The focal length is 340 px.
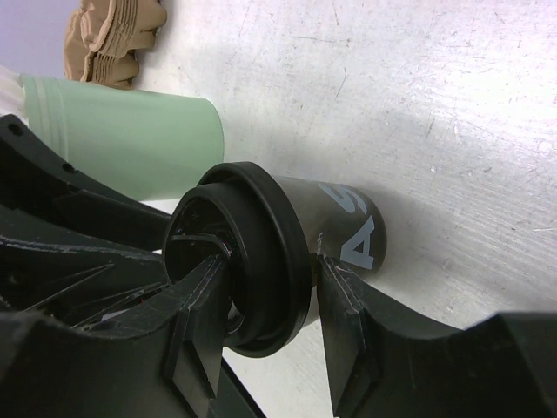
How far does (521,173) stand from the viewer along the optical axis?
14.9 cm

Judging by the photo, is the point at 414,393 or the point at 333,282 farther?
the point at 333,282

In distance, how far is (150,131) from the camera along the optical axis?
0.954 feet

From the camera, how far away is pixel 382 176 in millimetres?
201

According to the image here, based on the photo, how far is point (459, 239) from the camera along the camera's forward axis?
0.170m

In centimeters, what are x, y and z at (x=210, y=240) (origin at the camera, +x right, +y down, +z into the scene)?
(-2.9, 1.4, 15.0)

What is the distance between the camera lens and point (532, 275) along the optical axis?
148 millimetres

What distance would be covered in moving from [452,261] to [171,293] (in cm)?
14.1

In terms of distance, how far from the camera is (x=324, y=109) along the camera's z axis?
0.762 ft

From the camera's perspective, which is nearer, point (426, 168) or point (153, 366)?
point (153, 366)

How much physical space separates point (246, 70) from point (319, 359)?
240 millimetres

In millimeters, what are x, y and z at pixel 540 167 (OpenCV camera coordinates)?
(111, -17, 143)

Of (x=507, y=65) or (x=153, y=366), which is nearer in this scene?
(x=153, y=366)

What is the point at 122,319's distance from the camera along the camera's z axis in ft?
0.262

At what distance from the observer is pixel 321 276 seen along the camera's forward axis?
0.430ft

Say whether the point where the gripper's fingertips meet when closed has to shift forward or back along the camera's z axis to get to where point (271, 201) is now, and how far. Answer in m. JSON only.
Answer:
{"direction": "back", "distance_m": 0.021}

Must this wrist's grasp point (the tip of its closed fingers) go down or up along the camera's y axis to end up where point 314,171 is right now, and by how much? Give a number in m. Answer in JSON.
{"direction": "up", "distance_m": 0.045}

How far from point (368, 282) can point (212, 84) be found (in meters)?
0.246

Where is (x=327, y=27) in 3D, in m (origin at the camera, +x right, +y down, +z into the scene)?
(0.034, -0.119, 0.225)

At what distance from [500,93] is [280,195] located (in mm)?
112

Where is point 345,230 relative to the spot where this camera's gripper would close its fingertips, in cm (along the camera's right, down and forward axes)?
(3.6, -0.8, 1.6)

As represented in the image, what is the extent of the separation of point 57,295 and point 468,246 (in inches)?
8.16

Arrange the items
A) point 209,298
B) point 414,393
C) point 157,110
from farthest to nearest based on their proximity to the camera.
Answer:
point 157,110 > point 209,298 > point 414,393

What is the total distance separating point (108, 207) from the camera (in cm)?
19.9

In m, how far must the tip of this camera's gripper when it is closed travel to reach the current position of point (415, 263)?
0.090

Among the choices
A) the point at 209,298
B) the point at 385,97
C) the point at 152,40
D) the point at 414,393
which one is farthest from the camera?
the point at 152,40

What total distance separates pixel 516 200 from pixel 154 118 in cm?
26.7
